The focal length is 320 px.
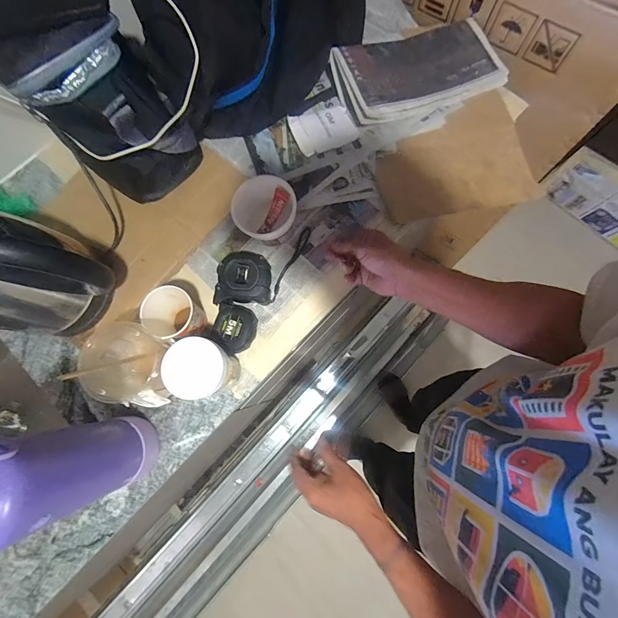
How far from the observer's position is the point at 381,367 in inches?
53.58

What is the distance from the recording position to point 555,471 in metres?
0.23

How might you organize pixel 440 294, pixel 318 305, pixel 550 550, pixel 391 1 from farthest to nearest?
pixel 391 1, pixel 318 305, pixel 440 294, pixel 550 550

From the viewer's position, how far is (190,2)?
457 millimetres

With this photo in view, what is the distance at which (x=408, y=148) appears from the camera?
56.8cm

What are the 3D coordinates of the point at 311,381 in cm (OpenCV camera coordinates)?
(1.2, 30.7, 137.7)

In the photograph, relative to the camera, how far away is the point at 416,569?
14.66 inches

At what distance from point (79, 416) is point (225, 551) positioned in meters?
1.07

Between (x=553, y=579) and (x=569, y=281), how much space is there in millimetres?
1735

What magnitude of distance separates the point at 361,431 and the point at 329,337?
402 millimetres

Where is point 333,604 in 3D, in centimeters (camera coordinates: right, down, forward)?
(9.6, 114.3, 125.3)

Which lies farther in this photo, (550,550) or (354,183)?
(354,183)

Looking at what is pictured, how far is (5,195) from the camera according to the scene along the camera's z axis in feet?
1.88

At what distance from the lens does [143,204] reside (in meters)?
0.55

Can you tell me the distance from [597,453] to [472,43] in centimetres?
73.6

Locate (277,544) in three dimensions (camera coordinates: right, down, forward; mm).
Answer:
(-128, 956, 1318)

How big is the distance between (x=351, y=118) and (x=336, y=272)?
0.28m

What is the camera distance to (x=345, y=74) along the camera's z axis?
54.4 cm

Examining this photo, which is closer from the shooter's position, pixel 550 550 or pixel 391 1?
pixel 550 550

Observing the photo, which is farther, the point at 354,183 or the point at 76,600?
the point at 76,600

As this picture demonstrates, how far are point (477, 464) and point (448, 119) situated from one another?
57.6 cm

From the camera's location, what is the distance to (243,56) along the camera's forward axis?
507 millimetres

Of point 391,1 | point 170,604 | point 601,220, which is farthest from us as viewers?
point 601,220
